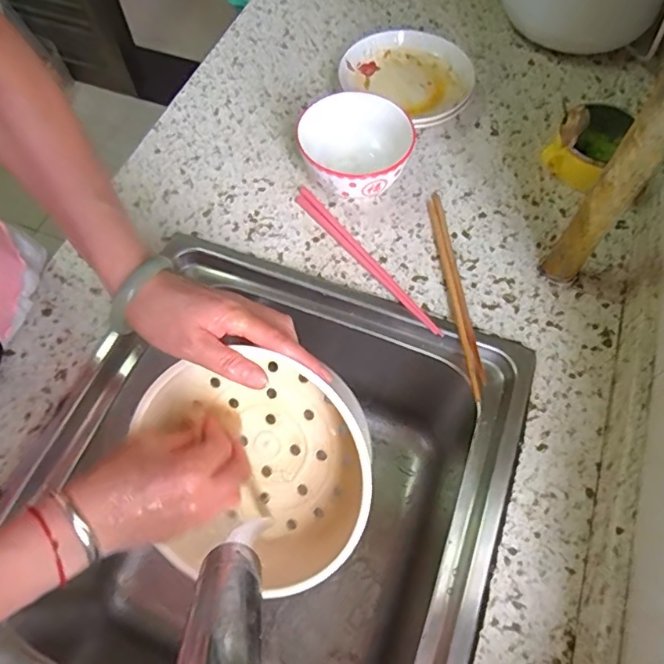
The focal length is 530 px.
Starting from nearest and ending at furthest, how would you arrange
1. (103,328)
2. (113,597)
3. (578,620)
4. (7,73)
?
(7,73) < (578,620) < (103,328) < (113,597)

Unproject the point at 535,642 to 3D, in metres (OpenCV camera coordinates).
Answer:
(0.155, 0.236, 0.410)

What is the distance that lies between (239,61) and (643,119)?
0.53m

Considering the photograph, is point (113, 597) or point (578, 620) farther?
point (113, 597)

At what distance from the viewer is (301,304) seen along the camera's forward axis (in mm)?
552

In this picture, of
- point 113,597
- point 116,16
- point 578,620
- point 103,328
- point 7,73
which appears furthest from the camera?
point 116,16

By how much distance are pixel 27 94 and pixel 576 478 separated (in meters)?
0.53

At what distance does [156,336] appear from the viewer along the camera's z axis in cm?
38.2

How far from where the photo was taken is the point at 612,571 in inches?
15.61

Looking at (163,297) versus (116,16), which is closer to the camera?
(163,297)

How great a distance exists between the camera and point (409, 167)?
2.048 ft

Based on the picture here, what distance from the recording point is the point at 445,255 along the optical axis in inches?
22.29

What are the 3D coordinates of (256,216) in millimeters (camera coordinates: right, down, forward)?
(-86, -131, 592)

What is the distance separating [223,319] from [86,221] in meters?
0.12

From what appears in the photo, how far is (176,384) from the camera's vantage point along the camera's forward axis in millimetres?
467

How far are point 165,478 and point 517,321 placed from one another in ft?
1.19

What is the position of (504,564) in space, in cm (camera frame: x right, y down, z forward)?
(14.0, 18.8, 43.4)

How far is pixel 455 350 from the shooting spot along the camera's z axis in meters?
0.52

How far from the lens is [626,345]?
0.50 meters

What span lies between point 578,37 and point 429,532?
665 millimetres

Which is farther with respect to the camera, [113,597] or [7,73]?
[113,597]

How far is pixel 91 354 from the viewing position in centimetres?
51.7

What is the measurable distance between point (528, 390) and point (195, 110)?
0.52m
